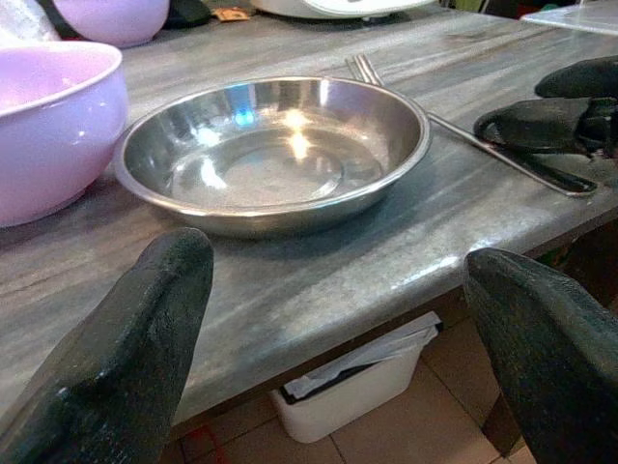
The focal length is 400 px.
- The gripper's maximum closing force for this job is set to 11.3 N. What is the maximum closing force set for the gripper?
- 11.3 N
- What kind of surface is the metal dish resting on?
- A grey streaked countertop
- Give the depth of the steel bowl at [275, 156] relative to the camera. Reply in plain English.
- 22.9 centimeters.
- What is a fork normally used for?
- It is used for picking up and eating food.
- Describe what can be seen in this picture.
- A shallow shiny metal dish sits near the edge of a counter, with a fork behind it and pale purple bowls to the left. Dark gripper fingers reach in from the bottom corners, and another dark gripper is at the right. Below the counter, a white bin with a liner stands on a tiled floor.
